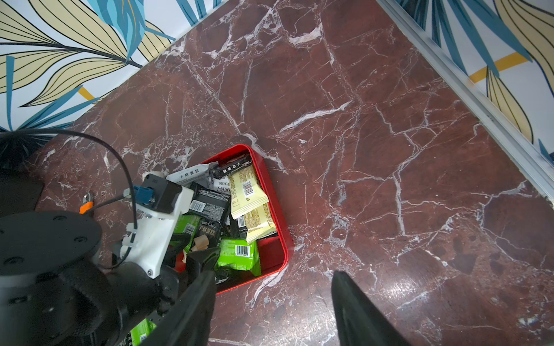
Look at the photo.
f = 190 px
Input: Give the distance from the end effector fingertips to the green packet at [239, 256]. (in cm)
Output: The Euclidean distance from the gripper fingertips to the green packet at [239, 256] is 22.1 centimetres.
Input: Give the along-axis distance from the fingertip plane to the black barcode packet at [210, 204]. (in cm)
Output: In the pointing direction, the distance still to close between the jaws and the black barcode packet at [210, 204] is 19.1 centimetres.
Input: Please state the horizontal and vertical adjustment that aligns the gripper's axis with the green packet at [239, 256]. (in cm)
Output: In the gripper's own frame, pointing the fingers straight at the green packet at [239, 256] calls for a shift of 5.2 centimetres left and 15.6 centimetres down.
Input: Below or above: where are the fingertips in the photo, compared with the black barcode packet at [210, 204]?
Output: The fingertips appear below the black barcode packet at [210, 204] in the photo.
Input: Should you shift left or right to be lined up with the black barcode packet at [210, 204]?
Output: The black barcode packet at [210, 204] is positioned to the gripper's left.
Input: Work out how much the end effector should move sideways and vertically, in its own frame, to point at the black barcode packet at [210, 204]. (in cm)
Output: To center the black barcode packet at [210, 204] on the tool axis, the gripper moves 10.0 centimetres left and 9.7 centimetres down.
